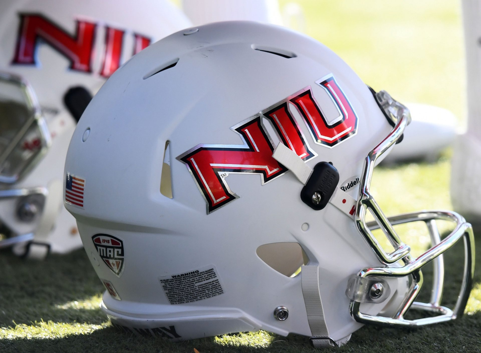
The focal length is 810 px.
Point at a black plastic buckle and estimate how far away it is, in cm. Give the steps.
Position in the image: (320, 186)
Endpoints: (310, 207), (331, 163)
Span in the image = √((331 − 310)² + (207 − 163)²) = 49 px
Physical span ≈ 4.1 cm
Distance from the camera = focal length × physical span ÷ span in the image = 810 × 4.1 ÷ 49 = 67.8 cm
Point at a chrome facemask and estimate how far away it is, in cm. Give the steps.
Position in the image: (401, 252)
Endpoints: (382, 90), (417, 325)
Span in the image = √((417 − 382)² + (325 − 90)²) = 238 px
Physical span ≈ 20.9 cm
Distance from the camera = focal length × physical span ÷ span in the image = 810 × 20.9 ÷ 238 = 71.1 cm
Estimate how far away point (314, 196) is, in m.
0.680
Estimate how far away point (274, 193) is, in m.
0.675
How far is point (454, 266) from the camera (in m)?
0.935
